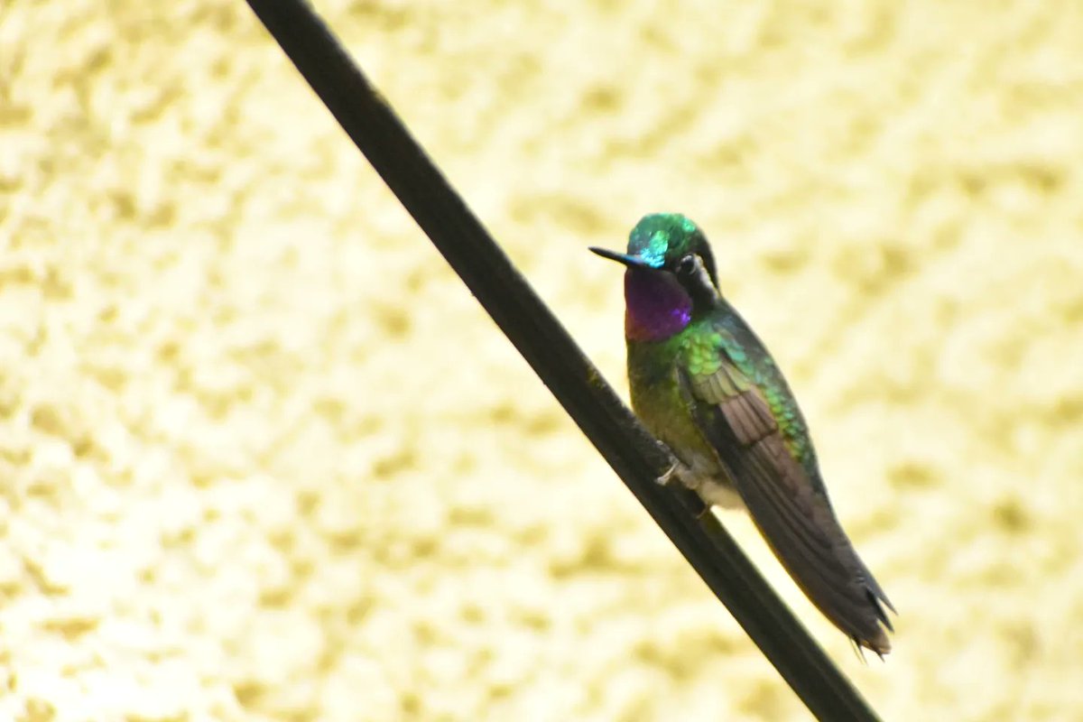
* **the purple-throated mountain gem near [736, 418] width (real):** 28 mm
